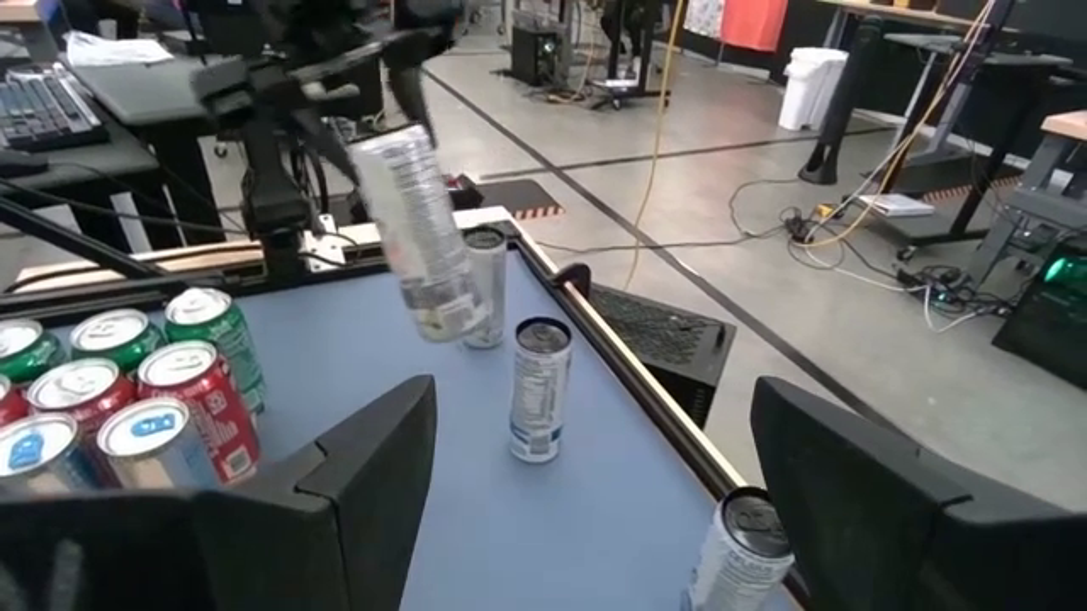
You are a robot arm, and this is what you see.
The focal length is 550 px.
Figure out whether the slim silver canned beverage at x=540, y=362 or the slim can at x=744, y=562 is nearer the camera.
=> the slim can
How much jaw opening does the slim silver canned beverage at x=540, y=362 require?
=> about 4.9 centimeters
